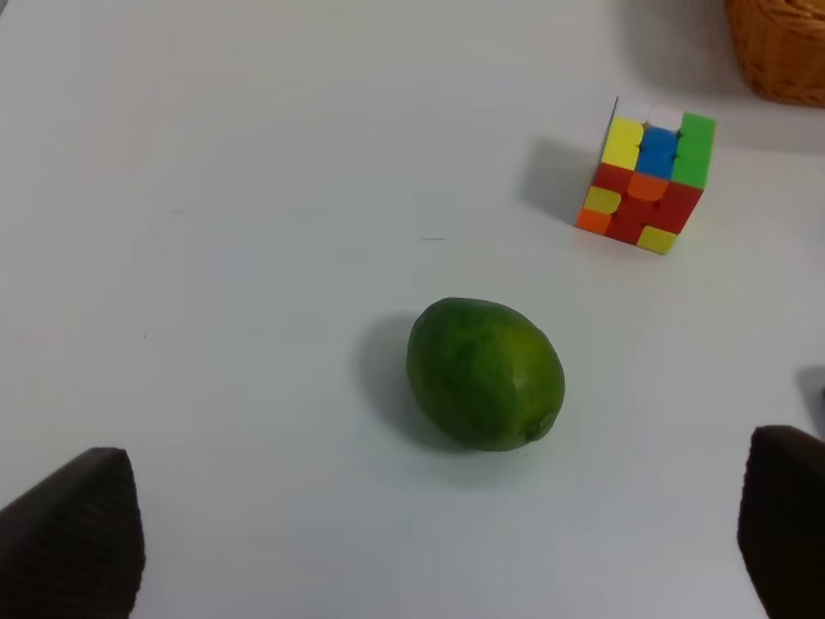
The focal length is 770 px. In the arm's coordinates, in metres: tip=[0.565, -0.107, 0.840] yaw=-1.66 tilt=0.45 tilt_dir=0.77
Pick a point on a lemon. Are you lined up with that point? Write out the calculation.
Lemon: at (486, 373)
Spot straight below the gripper: (570, 369)
Error right in the image: about -0.026 m
Error up in the image: about -0.003 m
Image right, in the arm's axes = (cos(yaw), sin(yaw)) = (cos(-1.66), sin(-1.66)) = (-0.089, -0.996)
Image up, in the arm's axes = (-sin(yaw), cos(yaw)) = (0.996, -0.089)
Move = error right * image right + error up * image up = -0.026 * (-0.089, -0.996) + (-0.003) * (0.996, -0.089) = (-0.001, 0.026) m
Goal = tip + move = (0.565, -0.107) + (-0.001, 0.026) = (0.564, -0.081) m
Distance to move = sqrt((-0.001)^2 + 0.026^2) = 0.026 m
Lined up (within 0.02 m)? 0.026 >= 0.02, so no
